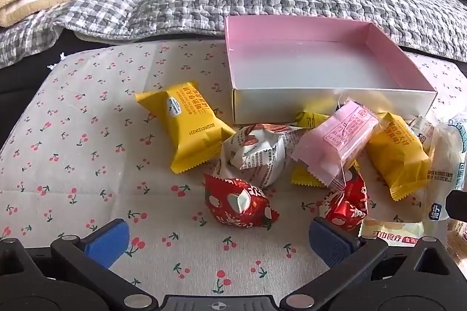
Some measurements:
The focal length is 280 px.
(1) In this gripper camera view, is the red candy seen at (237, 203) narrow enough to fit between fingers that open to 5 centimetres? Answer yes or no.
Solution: Yes
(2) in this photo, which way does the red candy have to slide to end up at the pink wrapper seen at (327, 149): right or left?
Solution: right
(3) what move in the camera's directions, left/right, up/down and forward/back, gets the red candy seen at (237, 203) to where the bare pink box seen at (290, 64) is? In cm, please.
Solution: 9 to the right, 16 up, 18 forward
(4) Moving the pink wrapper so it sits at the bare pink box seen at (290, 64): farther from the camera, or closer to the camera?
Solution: farther
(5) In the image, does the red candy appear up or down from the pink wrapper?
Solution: down
